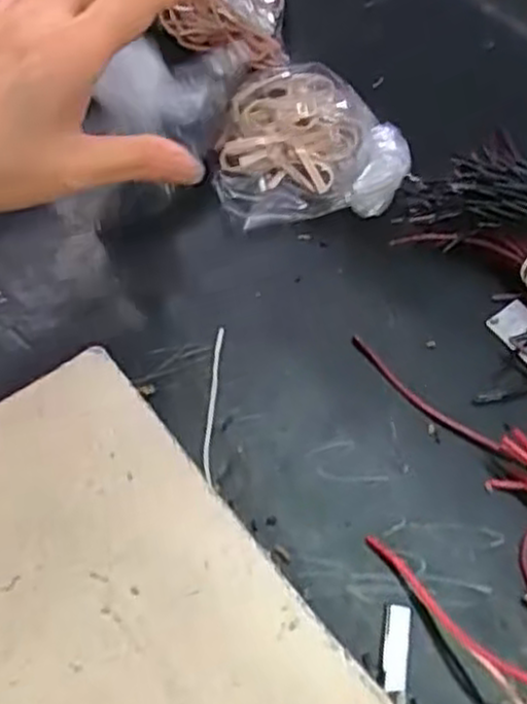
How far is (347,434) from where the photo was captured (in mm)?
419

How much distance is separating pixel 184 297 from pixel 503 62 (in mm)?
259

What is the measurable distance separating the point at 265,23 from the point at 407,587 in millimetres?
356

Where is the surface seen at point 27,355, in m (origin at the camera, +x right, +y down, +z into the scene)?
(-0.126, 0.001, 0.431)

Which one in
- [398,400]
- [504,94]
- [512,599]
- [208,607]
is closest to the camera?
[208,607]

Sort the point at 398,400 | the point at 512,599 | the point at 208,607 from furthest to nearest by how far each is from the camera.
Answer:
1. the point at 398,400
2. the point at 512,599
3. the point at 208,607

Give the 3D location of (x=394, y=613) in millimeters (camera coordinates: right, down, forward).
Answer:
(60, 118, 377)

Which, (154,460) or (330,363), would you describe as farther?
(330,363)

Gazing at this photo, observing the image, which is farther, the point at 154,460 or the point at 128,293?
the point at 128,293

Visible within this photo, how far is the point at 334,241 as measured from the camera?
0.473m

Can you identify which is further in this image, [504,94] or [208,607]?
[504,94]

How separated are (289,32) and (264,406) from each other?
29.5 centimetres

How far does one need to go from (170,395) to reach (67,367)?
5.6cm

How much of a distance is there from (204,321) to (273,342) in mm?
40

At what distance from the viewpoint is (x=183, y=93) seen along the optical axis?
17.82 inches

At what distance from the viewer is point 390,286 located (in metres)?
0.462

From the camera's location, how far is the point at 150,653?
339mm

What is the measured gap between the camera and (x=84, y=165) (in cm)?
30.7

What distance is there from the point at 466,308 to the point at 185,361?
166 mm

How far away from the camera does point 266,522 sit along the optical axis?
15.55 inches

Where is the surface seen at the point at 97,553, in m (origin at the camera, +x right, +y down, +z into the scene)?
(-0.071, 0.085, 0.355)

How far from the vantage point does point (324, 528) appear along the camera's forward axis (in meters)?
0.392

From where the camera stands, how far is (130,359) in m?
0.431
